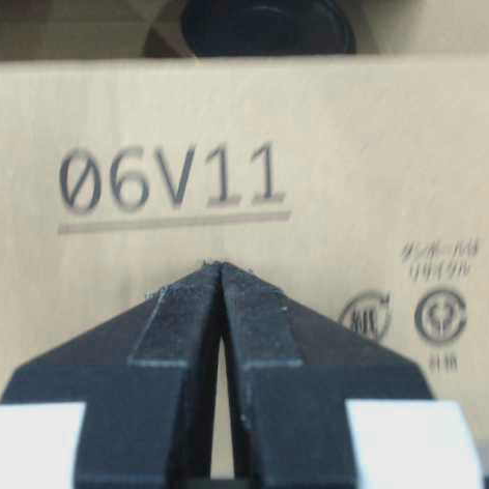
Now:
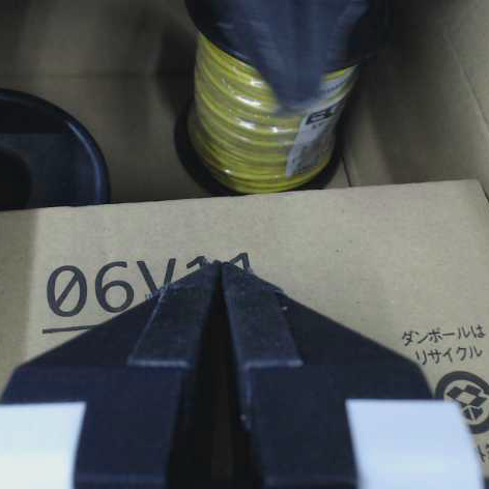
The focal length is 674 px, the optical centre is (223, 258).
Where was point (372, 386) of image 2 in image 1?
on the gripper
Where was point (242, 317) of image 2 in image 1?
on the gripper
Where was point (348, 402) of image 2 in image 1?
on the gripper
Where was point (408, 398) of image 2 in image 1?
on the gripper
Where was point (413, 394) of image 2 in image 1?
on the gripper
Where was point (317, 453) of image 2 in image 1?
on the gripper
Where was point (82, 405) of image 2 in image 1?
on the gripper
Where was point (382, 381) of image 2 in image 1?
on the gripper
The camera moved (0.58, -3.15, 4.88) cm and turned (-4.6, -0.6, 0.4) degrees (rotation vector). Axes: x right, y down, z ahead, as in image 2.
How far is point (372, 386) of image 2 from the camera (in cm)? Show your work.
Same point in image 1: it moves with the camera, so can't triangulate
Depth by eye ≈ 8.8 cm
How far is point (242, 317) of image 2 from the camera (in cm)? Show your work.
Same point in image 1: it moves with the camera, so can't triangulate
Depth by eye ≈ 12.2 cm
